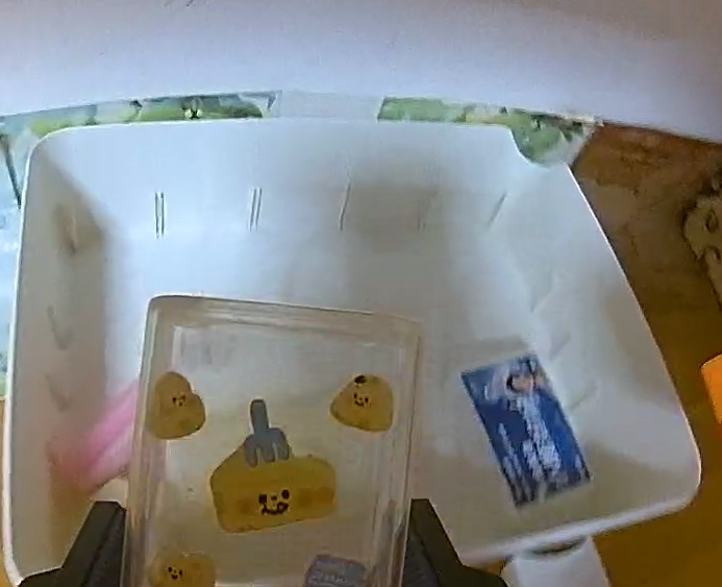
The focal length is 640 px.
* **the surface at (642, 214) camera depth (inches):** 20
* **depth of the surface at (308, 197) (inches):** 16
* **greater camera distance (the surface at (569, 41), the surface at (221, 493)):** surface at (569, 41)
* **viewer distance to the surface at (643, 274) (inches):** 19
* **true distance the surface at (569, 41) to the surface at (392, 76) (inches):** 4
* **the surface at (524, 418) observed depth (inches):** 13
